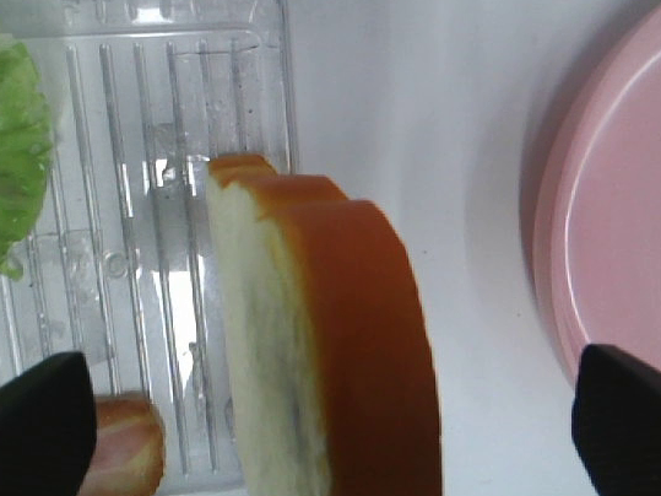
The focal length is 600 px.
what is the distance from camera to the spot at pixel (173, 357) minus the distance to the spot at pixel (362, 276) It's 130 millimetres farther away.
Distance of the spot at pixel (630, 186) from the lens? That's 236 millimetres.
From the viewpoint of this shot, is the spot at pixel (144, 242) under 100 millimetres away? No
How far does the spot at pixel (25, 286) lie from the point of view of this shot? 219 millimetres from the camera.
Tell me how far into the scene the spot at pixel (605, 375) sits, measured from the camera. Roughly 110 millimetres from the viewpoint.
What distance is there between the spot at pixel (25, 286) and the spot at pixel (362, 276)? Around 165 millimetres, point to point.
